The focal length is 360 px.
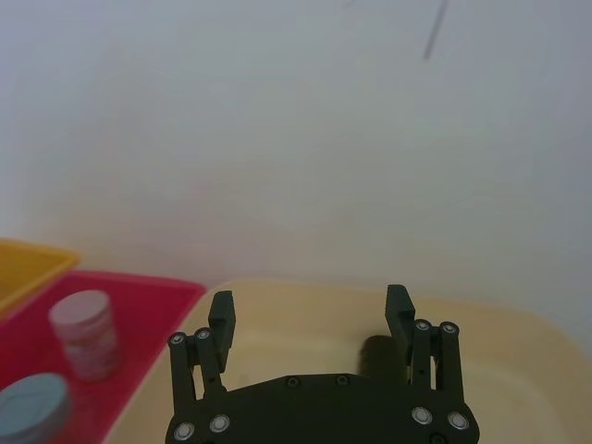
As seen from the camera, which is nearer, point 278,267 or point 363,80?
point 363,80

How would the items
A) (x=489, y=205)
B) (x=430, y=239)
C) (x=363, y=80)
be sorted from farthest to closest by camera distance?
(x=430, y=239) > (x=489, y=205) > (x=363, y=80)

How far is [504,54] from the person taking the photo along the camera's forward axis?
0.991ft

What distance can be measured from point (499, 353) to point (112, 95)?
50.1 cm

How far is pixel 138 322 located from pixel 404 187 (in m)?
0.338

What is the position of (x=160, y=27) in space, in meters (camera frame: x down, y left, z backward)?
(-0.189, 0.133, -0.350)

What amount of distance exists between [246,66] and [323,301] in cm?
25.3

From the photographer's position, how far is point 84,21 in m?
0.364

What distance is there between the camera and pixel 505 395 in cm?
35.8

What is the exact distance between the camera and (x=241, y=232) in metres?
0.446

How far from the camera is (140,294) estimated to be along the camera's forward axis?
405mm

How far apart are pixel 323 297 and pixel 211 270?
0.170m

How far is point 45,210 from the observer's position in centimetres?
50.2

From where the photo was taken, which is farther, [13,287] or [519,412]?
[13,287]

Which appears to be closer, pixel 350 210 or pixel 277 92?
pixel 277 92

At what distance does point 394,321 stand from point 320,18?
271mm

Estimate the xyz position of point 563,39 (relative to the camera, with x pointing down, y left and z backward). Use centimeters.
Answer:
(-14.7, -21.3, -28.9)

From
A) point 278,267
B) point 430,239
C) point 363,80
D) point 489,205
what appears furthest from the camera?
point 278,267

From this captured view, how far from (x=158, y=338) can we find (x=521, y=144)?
1.405 feet

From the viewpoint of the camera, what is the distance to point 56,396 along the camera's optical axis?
0.254m

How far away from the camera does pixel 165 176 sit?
1.423 feet

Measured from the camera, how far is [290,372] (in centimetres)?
37.8

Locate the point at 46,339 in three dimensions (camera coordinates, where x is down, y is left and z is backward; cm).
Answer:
(12.6, 27.0, -38.7)
